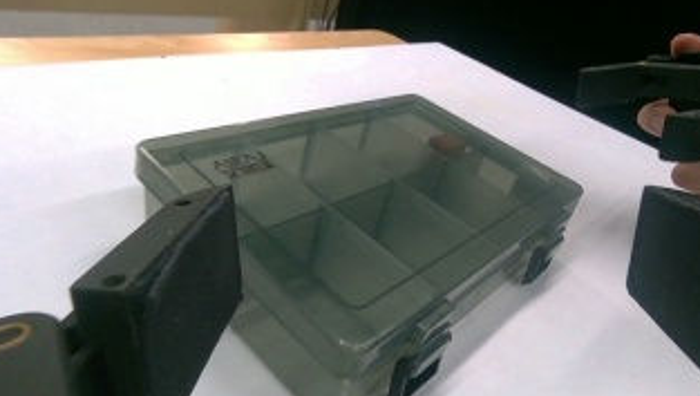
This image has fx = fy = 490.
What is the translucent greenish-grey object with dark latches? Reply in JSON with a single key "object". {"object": "plastic compartment box"}
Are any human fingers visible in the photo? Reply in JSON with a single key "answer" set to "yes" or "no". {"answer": "yes"}
Which has the lower depth value, the box at <358, 238> or the point at <338, 74>? the box at <358, 238>
Need to know the nearer one: the point at <412, 330> or the point at <481, 184>. the point at <412, 330>
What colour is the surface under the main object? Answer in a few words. White
The point at <490, 242> — depth? Round it. 21 cm
